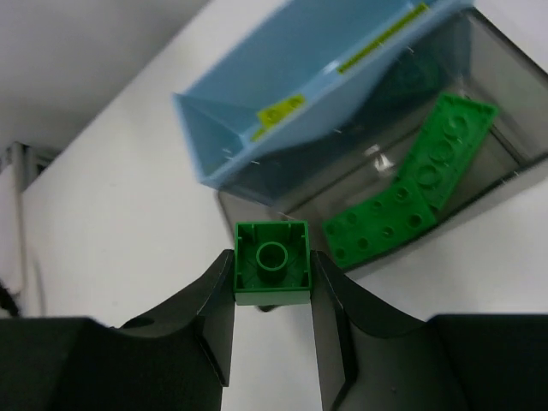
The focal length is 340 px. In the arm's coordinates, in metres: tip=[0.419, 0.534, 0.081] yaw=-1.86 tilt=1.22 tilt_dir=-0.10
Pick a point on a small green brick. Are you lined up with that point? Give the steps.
Small green brick: pixel (272, 257)
Going straight down, the gripper lands at: (273, 258)
Gap right in the image ≈ 0.001 m
Gap up in the image ≈ 0.000 m
Image right, in the arm's axes = (cos(yaw), sin(yaw)) = (cos(-1.86), sin(-1.86)) = (-0.285, -0.958)
Image up, in the arm's axes = (-sin(yaw), cos(yaw)) = (0.958, -0.285)
Move = gap right * image right + gap up * image up = 0.001 * (-0.285, -0.958) + 0.000 * (0.958, -0.285) = (0.000, -0.001) m
Goal = tip + move = (0.419, 0.534) + (0.000, -0.001) = (0.419, 0.533) m
Length of the move = sqrt(0.000^2 + (-0.001)^2) = 0.001 m
Lined up (within 0.02 m)? 0.001 < 0.02, so yes
